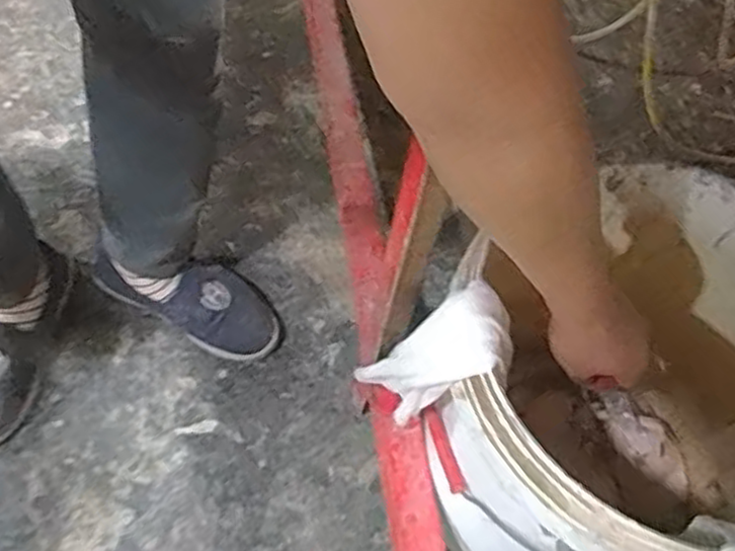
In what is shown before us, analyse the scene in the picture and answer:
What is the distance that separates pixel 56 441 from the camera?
2.620 ft

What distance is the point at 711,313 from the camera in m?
0.694

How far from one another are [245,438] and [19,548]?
250 mm

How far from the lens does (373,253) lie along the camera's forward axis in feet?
2.775

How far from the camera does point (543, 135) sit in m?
0.301

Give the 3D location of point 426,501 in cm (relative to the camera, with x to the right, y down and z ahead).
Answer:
(5.5, 21.5, 72.0)

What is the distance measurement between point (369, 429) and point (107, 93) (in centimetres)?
46.6

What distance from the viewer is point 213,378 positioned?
854mm

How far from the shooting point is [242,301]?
0.879m

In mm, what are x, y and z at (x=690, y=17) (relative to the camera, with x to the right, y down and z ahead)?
(563, -452, 1277)

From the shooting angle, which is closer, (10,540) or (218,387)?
(10,540)

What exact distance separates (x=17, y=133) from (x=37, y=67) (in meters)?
0.128

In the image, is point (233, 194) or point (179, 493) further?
point (233, 194)

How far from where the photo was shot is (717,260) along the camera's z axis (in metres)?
0.657

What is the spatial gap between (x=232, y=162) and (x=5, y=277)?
0.353 metres

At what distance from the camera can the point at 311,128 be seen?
1.054 metres

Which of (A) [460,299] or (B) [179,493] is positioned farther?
(B) [179,493]

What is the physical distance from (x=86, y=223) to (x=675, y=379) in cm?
72.6

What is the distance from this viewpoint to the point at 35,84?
1042 mm

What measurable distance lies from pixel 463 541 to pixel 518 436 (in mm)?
295

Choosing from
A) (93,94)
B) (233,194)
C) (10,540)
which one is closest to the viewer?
(93,94)

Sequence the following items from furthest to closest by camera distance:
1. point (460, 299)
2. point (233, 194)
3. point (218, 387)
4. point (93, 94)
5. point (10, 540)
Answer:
point (233, 194) > point (218, 387) > point (10, 540) > point (93, 94) > point (460, 299)

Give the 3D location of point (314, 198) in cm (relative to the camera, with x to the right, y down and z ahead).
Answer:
(-7.5, -10.8, 100.0)
